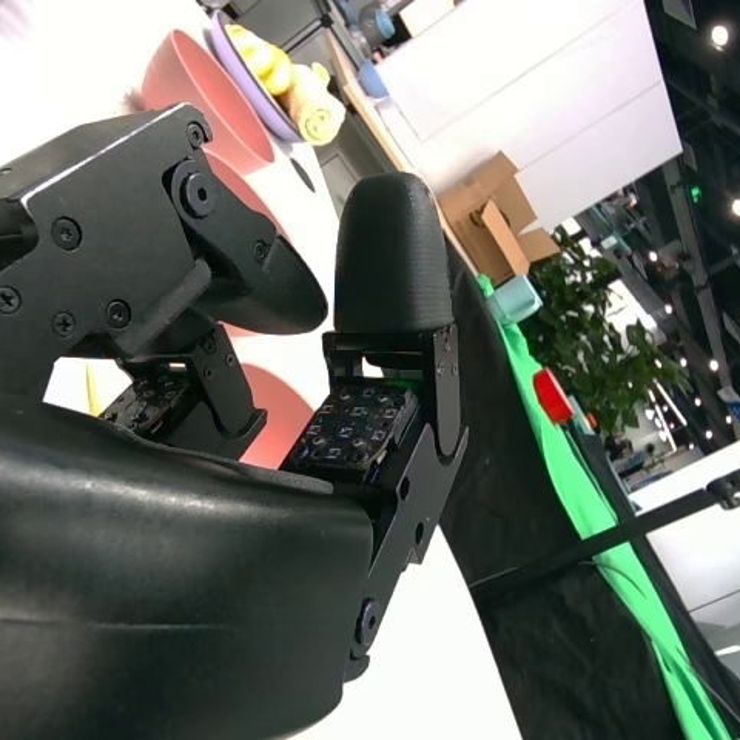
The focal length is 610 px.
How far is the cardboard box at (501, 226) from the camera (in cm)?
236.7
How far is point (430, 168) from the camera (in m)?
2.38
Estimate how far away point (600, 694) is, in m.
0.76
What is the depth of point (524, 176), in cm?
247.8
